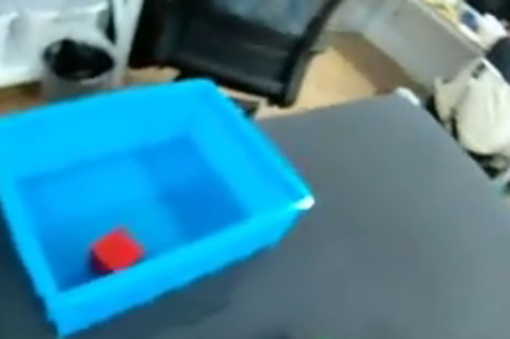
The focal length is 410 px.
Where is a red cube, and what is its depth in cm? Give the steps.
Location: (118, 251)
Endpoints: (93, 263), (137, 241)
Size in pixels = √((137 − 93)² + (263 − 241)²) = 49 px
True size ≈ 3.7 cm
Distance = focal length × true size ÷ size in pixels = 410 × 3.7 ÷ 49 = 31.0 cm
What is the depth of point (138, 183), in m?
0.385
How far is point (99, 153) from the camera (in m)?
0.385
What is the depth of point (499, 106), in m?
1.463
